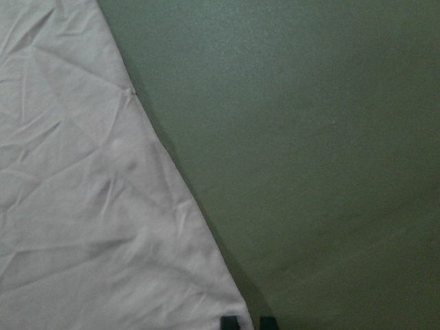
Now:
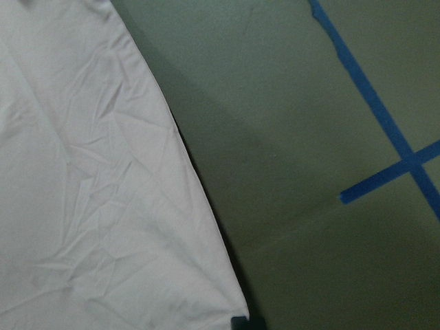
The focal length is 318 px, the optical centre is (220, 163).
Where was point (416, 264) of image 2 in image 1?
out of view
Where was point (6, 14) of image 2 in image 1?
out of view
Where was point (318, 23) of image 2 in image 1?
out of view
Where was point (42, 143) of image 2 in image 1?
out of view
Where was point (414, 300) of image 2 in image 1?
out of view
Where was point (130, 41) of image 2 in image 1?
out of view
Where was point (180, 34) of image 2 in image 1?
out of view
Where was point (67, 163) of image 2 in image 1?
out of view
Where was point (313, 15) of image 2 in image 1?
out of view
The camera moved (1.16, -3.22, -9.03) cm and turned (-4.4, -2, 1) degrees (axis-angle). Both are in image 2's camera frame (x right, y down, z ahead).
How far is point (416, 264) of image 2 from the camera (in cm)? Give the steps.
Same point in image 1: out of view, so can't triangulate
Depth ≈ 22.4 cm
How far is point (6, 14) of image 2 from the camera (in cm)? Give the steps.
Same point in image 1: out of view, so can't triangulate
Depth ≈ 30.8 cm
